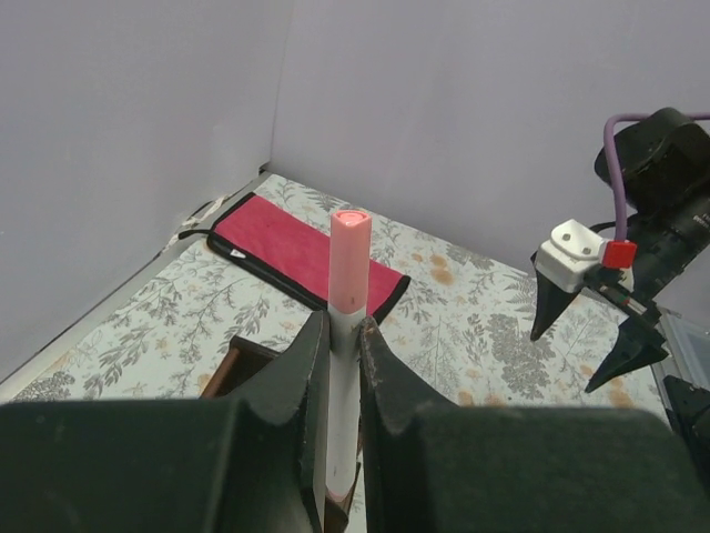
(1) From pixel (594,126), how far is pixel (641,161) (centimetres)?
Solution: 38.2 centimetres.
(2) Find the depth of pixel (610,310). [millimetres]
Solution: 758 millimetres.
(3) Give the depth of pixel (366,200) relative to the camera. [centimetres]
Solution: 85.3 centimetres.
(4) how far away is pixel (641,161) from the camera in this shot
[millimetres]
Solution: 341 millimetres.
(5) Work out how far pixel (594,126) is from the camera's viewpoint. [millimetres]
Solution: 665 millimetres.
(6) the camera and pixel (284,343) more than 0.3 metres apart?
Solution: Yep.
